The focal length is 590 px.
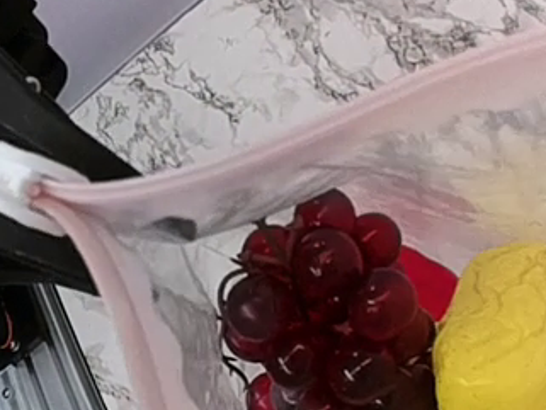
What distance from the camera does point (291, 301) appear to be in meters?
0.167

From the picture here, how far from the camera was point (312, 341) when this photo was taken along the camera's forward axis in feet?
0.546

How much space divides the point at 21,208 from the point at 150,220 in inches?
0.89

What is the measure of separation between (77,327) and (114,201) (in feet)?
1.424

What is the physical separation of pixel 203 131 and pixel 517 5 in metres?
0.312

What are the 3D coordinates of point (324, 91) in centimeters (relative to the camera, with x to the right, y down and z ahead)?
(4.6, -9.9, 51.0)

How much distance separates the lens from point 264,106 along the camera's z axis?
52.8 cm

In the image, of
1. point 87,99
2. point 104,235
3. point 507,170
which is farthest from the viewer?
point 87,99

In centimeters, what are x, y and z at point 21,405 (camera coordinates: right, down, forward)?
(-22.0, 18.0, 46.6)

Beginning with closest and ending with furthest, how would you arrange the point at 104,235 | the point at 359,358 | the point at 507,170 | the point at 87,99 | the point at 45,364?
the point at 104,235 < the point at 359,358 < the point at 507,170 < the point at 45,364 < the point at 87,99

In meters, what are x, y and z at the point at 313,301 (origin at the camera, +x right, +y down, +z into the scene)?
(0.012, 0.028, 0.168)

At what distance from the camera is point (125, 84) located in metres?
0.624

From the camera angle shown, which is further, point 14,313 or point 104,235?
point 14,313

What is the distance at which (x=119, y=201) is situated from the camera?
0.308 feet

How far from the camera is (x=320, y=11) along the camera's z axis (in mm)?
558

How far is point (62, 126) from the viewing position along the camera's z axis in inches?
3.94

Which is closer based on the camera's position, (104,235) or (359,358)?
(104,235)

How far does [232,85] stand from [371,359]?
1.409 feet

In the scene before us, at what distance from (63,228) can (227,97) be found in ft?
1.537

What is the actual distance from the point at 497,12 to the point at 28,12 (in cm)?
43.8

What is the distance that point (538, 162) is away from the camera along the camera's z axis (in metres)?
0.397

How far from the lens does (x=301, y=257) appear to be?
169mm

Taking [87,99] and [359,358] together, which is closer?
[359,358]
